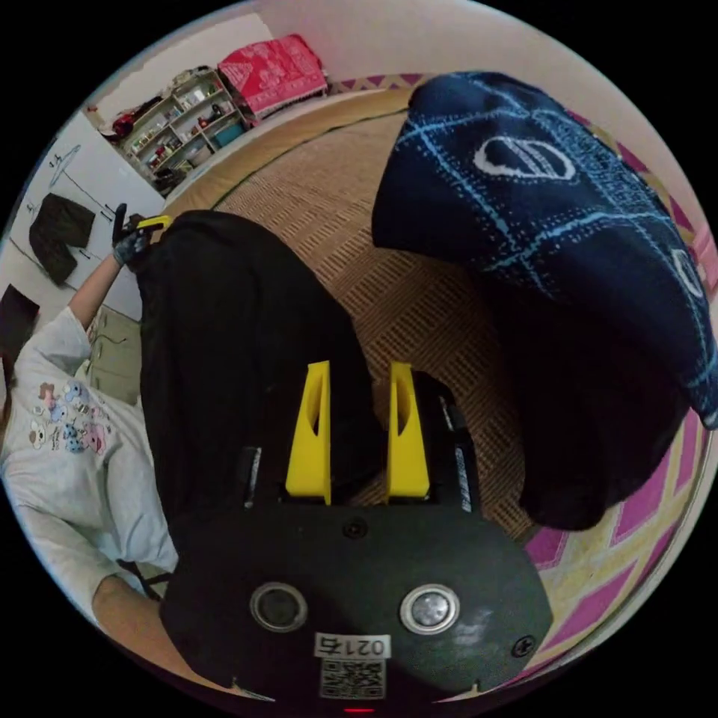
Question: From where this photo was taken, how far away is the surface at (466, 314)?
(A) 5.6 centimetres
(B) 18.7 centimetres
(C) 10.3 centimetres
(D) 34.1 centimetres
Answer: (B)

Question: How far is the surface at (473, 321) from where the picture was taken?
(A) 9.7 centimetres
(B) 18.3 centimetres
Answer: (B)

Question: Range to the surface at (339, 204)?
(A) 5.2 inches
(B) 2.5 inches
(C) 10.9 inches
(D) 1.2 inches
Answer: (C)

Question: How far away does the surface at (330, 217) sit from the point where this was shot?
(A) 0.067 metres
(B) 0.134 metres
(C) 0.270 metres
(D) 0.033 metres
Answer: (C)

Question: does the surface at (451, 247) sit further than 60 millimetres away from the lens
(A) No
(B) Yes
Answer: (B)

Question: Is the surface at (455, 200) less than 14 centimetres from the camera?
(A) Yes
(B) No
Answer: (A)

